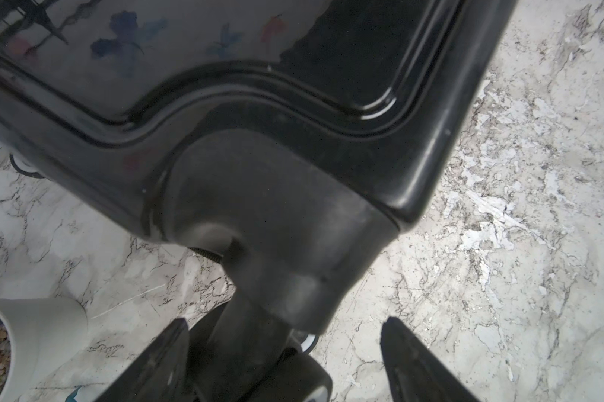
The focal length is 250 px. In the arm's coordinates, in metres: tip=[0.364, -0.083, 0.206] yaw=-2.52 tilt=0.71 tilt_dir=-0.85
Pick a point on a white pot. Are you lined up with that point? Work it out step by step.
White pot: pixel (45, 324)
Where the gripper would land if lowered vertically: (293, 275)
Gap right in the image: about -0.232 m
Gap up in the image: about -0.038 m
Image right, in the arm's axes = (cos(yaw), sin(yaw)) = (cos(-2.52), sin(-2.52)) = (-0.813, -0.582)
Image up, in the arm's axes = (-sin(yaw), cos(yaw)) = (0.582, -0.813)
Move = gap right * image right + gap up * image up = -0.232 * (-0.813, -0.582) + (-0.038) * (0.582, -0.813) = (0.167, 0.166) m
Target = tip + move = (0.364, -0.083) + (0.167, 0.166) = (0.531, 0.083) m
Length of the move = sqrt(0.167^2 + 0.166^2) = 0.235 m
Lined up (within 0.02 m)? 0.235 >= 0.02, so no
